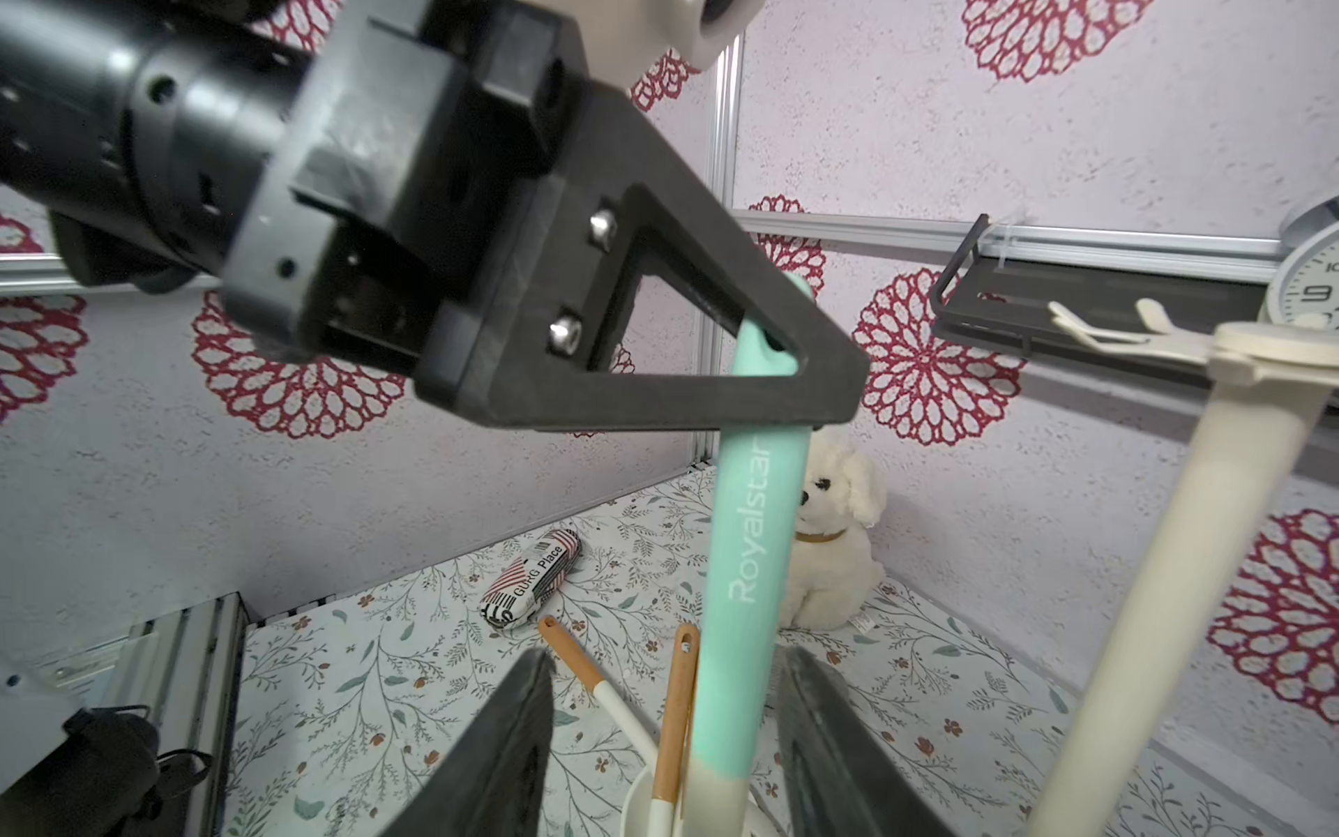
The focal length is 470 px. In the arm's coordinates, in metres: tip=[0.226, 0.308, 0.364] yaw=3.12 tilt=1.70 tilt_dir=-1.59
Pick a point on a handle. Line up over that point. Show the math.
Handle: pixel (745, 550)
Going straight down, the gripper lands: below the image
Gap right in the image ≈ 0.017 m
Gap up in the image ≈ 0.012 m
Image right, in the arm's axes = (cos(yaw), sin(yaw)) = (cos(3.12), sin(3.12)) = (-1.000, 0.022)
Image up, in the arm's axes = (-sin(yaw), cos(yaw)) = (-0.022, -1.000)
Move = gap right · image right + gap up · image up = 0.017 · (-1.000, 0.022) + 0.012 · (-0.022, -1.000) = (-0.017, -0.012) m
Goal = tip + move = (0.226, 0.308) + (-0.017, -0.012) = (0.209, 0.296) m
Length of the move = √((-0.017)² + (-0.012)²) = 0.021 m
Lined up to begin with (within 0.02 m)? 0.021 ≥ 0.02, so no
